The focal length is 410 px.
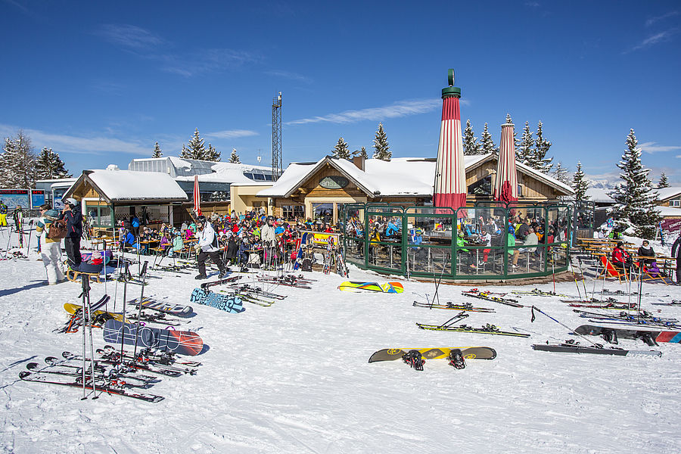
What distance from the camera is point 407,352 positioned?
20.8ft

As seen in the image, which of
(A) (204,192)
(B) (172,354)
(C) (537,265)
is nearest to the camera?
(B) (172,354)

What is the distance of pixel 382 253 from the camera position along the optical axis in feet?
44.5

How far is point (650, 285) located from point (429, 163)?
15.9m

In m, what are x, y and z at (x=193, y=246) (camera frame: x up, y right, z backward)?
(-0.78, -5.92, -16.30)

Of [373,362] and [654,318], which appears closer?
[373,362]

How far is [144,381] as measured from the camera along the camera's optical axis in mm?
5277

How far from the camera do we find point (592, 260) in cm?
1681

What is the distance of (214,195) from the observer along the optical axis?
3341 cm

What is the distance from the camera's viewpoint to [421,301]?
1009 cm

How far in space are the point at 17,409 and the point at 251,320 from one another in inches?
168

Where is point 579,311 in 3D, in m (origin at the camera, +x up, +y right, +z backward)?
(-1.92, 5.43, -9.21)

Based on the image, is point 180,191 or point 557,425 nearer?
point 557,425

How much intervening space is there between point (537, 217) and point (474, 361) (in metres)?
7.61

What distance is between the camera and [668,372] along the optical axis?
235 inches

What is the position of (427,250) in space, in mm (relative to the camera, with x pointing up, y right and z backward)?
(-733, 2664, -12453)

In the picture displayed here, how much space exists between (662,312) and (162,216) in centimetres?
2428

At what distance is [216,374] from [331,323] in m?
3.06

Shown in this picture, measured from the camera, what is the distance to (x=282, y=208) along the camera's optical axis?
2400 centimetres

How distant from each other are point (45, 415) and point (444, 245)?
10156mm

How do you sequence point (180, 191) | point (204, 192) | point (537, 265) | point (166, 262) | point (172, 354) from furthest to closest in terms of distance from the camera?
1. point (204, 192)
2. point (180, 191)
3. point (166, 262)
4. point (537, 265)
5. point (172, 354)

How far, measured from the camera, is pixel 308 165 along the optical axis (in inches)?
1096
